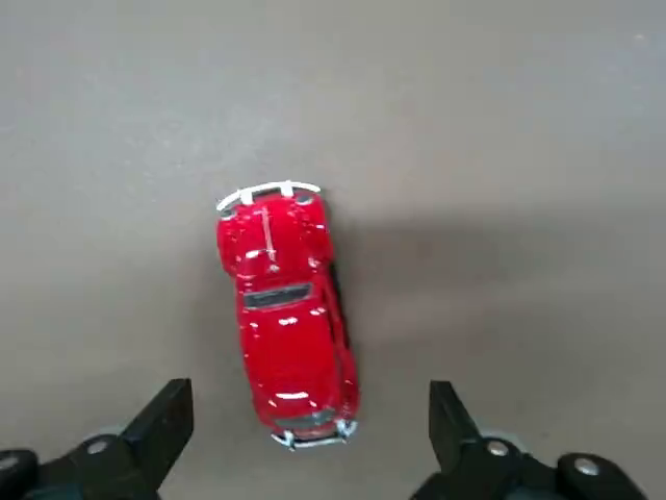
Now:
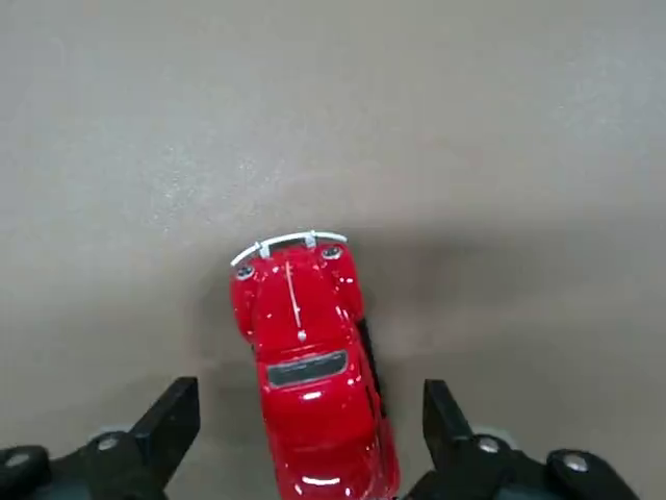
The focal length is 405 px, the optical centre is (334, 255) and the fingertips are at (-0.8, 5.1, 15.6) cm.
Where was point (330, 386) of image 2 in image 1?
[296, 312]
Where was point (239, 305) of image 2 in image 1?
[223, 243]
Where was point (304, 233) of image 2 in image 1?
[281, 183]
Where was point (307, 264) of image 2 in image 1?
[282, 209]
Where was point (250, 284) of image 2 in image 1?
[232, 224]
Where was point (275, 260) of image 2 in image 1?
[255, 205]
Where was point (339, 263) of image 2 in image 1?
[311, 208]
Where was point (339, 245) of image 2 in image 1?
[312, 194]
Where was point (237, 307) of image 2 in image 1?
[221, 245]
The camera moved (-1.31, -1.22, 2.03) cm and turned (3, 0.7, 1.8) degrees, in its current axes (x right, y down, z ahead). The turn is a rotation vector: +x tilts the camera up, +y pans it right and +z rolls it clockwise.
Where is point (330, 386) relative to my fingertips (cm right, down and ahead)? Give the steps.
Match in image 1: (296, 312)
Lens distortion: small
Corrected for the turn = (296, 312) rotated by (-3, -0.7, -1.8) degrees = (293, 335)
Shift in y = 335 - 386 = -51 px
Pixels from centre = 335 - 255 = 80 px
Depth = (focal length * move down - pixels from centre * move ahead) / shift = (405 * (-1.22) - 80 * 2.03) / (-51) = (-494.1 - 162.4) / (-51) = -656.5 / (-51) = 12.9 cm
Right of the camera = (x - centre x) * depth / focal length = (330 - 334) * 12.9 / 405 = -0.1 cm
Down from the camera = (y - centre y) * depth / focal length = (386 - 255) * 12.9 / 405 = 4.2 cm
From the fingertips = (right, down, depth) - fingertips = (-0.1, 4.2, 12.9) - (-0.8, 5.1, 15.6) = (0.7, -0.9, -2.7) cm
Between the fingers? maybe
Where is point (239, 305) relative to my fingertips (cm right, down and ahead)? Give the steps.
Match in image 1: (223, 243)
Lens distortion: small
Corrected for the turn = (223, 243) rotated by (-3, -0.7, -1.8) degrees = (218, 268)
Shift in y = 268 - 305 = -37 px
Pixels from centre = 268 - 255 = 13 px
Depth = (focal length * move down - pixels from centre * move ahead) / shift = (405 * (-1.22) - 13 * 2.03) / (-37) = (-494.1 - 26.39) / (-37) = -520.49 / (-37) = 14.1 cm
Right of the camera = (x - centre x) * depth / focal length = (239 - 334) * 14.1 / 405 = -3.3 cm
Down from the camera = (y - centre y) * depth / focal length = (305 - 255) * 14.1 / 405 = 1.7 cm
From the fingertips = (right, down, depth) - fingertips = (-3.3, 1.7, 14.1) - (-0.8, 5.1, 15.6) = (-2.5, -3.4, -1.5) cm
Between the fingers? no
